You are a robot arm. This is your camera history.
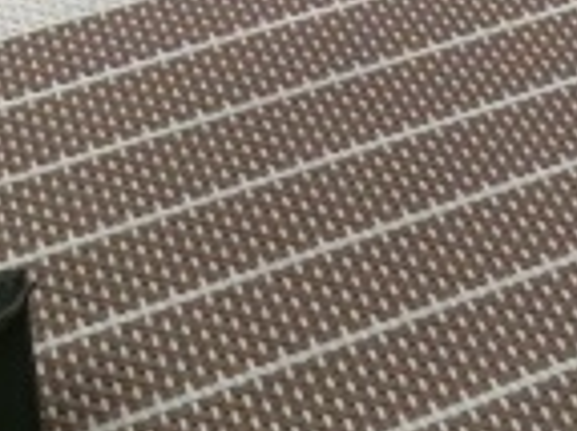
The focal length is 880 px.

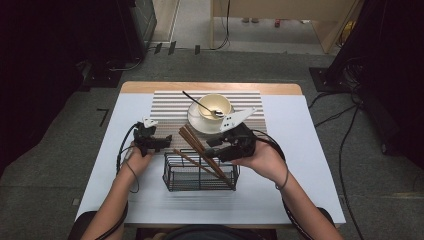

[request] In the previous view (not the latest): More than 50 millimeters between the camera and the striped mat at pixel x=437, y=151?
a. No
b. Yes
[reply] b
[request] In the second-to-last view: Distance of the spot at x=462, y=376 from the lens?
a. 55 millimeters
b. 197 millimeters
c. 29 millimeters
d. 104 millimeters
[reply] d
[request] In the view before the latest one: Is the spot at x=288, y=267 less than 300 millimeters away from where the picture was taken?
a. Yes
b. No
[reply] a
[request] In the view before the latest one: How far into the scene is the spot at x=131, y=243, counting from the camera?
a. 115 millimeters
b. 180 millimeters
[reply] a
